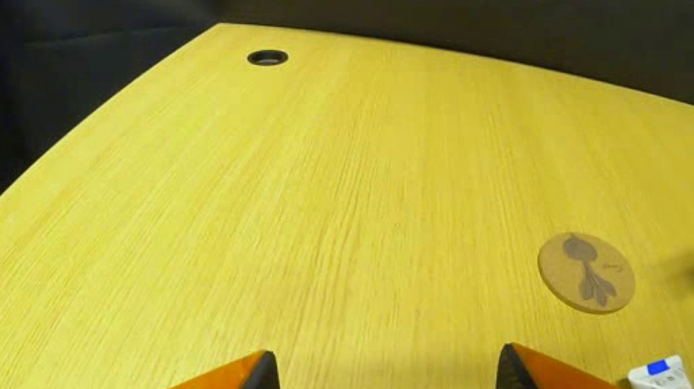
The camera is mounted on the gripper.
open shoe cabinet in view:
Nope
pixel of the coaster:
(586,272)
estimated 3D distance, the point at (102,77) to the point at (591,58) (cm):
79.3
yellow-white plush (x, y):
Not in this picture
